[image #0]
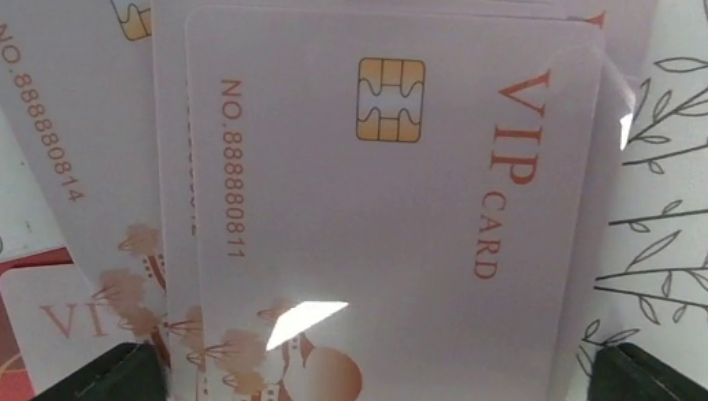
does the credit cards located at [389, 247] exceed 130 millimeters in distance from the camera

No

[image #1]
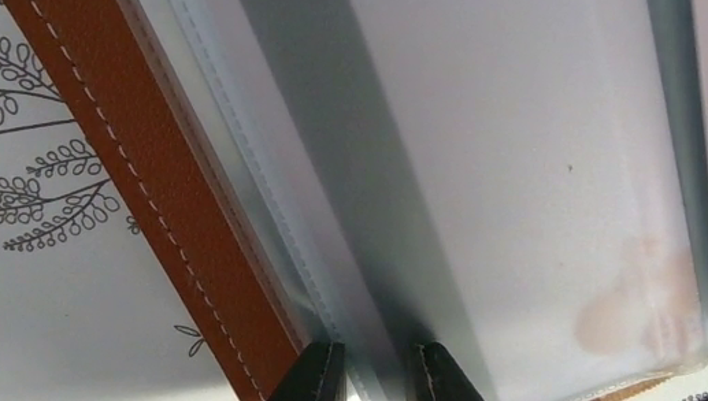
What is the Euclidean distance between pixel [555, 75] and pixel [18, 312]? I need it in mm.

87 millimeters

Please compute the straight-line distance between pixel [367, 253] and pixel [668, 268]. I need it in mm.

48 millimeters

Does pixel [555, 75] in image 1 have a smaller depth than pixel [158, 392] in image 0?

Yes

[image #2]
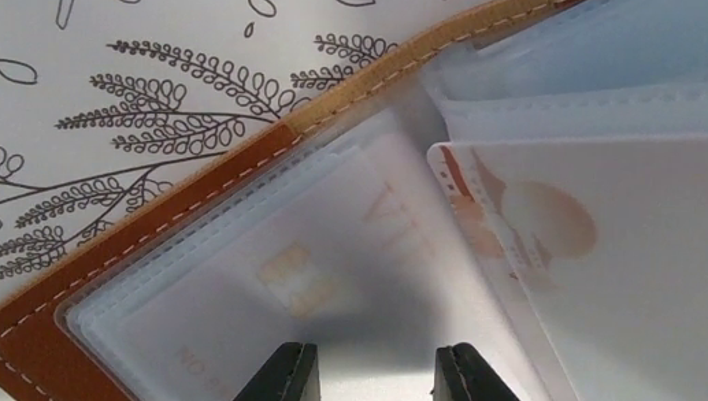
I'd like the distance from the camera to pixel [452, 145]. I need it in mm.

89 millimeters

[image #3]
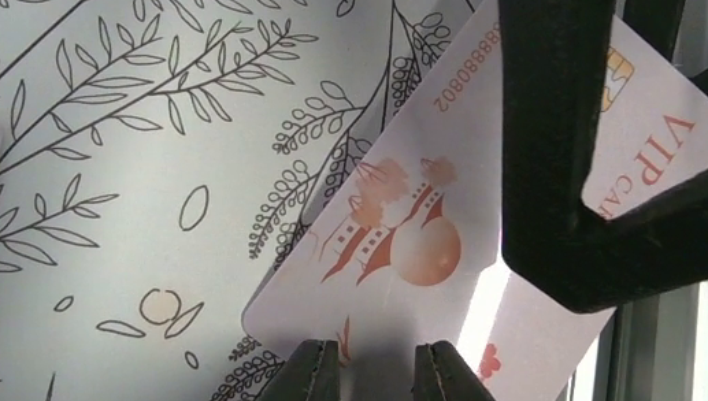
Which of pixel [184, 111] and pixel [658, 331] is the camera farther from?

Pixel [658, 331]

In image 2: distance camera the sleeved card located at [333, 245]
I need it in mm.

96 millimeters

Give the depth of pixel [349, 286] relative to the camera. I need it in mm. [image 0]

94 millimeters

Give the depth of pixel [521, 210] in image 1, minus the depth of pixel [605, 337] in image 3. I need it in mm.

-35 millimeters

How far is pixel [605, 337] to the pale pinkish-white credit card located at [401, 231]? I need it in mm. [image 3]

51 millimeters

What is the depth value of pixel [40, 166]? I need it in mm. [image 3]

93 millimeters

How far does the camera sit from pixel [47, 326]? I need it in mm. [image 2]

94 millimeters

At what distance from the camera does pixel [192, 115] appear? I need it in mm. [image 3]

100 millimeters

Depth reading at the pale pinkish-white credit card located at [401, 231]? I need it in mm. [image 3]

104 millimeters

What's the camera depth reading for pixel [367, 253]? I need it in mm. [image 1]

87 millimeters

